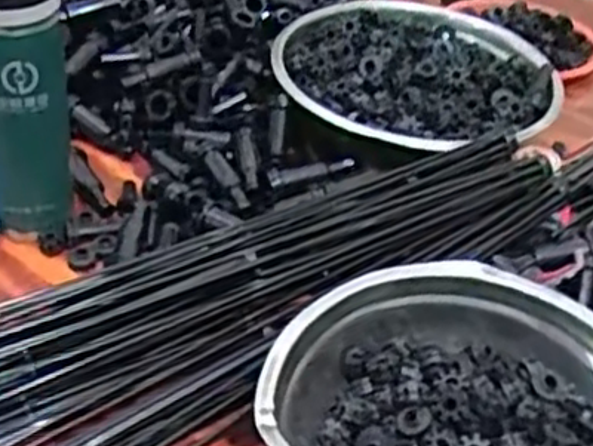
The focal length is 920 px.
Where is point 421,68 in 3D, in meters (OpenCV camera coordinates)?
(0.101, -0.125, 0.758)

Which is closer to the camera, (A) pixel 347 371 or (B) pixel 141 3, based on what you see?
(A) pixel 347 371

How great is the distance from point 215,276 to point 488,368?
166mm

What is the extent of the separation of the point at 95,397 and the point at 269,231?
156 millimetres

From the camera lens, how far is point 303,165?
67.1 cm

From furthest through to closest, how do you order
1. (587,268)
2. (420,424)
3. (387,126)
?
(387,126)
(587,268)
(420,424)

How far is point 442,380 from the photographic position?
1.697 feet

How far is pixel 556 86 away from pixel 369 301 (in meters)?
0.30

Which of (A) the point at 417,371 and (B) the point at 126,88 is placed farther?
(B) the point at 126,88

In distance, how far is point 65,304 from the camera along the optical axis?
52.5 centimetres

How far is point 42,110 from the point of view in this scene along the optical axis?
1.858ft

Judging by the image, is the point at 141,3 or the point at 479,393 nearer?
the point at 479,393

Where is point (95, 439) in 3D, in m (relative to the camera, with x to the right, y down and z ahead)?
(-0.107, 0.116, 0.484)

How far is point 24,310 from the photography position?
1.737 feet

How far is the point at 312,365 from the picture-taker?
0.53 m

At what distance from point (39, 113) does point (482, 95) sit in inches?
13.78

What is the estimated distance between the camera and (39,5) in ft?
1.75

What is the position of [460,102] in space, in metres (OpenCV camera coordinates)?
(0.126, -0.093, 0.725)

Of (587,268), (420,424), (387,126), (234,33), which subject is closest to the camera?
(420,424)

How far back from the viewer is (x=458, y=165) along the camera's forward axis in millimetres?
634

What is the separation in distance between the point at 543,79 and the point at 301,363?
0.36m

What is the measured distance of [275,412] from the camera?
0.48m

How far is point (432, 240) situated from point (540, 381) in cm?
12.5
